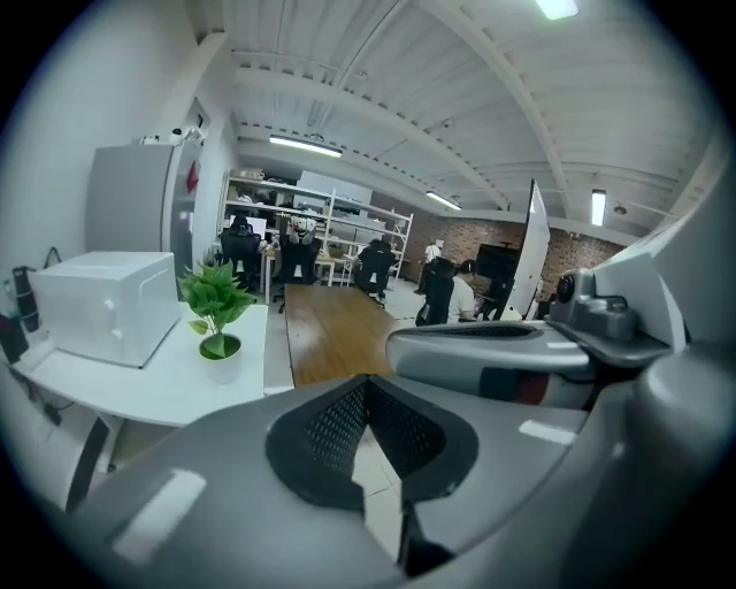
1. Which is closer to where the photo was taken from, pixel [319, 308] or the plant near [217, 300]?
The plant near [217, 300] sits closer.
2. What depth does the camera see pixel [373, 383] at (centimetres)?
Maybe 9.4 cm.
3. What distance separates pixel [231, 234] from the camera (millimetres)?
Roughly 1741 mm.
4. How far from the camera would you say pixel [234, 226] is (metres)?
About 1.864 m from the camera.
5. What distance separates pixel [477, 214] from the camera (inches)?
Maybe 154.3 in.
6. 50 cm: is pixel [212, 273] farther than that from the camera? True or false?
False
